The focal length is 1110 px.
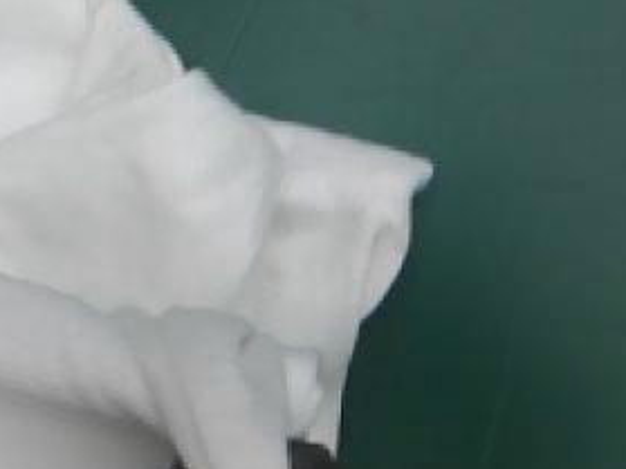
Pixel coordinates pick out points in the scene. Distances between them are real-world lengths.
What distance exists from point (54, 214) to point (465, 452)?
9.1 cm

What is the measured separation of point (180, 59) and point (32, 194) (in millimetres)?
42

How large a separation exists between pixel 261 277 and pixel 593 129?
0.228ft

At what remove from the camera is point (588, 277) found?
21.5cm

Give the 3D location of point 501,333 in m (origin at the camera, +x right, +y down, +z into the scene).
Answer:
(0.036, 0.019, 0.217)

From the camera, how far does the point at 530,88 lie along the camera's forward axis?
0.711 ft

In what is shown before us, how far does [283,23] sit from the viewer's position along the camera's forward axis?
222mm

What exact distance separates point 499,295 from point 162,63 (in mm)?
80

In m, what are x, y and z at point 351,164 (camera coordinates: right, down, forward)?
(0.007, -0.013, 0.211)

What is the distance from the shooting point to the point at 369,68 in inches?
8.65

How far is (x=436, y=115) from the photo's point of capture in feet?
0.716

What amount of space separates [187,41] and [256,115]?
0.069 ft

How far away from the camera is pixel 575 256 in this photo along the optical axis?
215mm

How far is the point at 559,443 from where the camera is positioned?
0.215 meters

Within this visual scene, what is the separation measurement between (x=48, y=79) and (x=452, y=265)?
8.8 cm

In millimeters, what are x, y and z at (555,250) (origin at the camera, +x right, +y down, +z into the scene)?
(46, 3, 216)

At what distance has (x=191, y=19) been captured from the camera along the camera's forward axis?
224mm

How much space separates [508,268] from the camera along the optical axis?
0.711ft
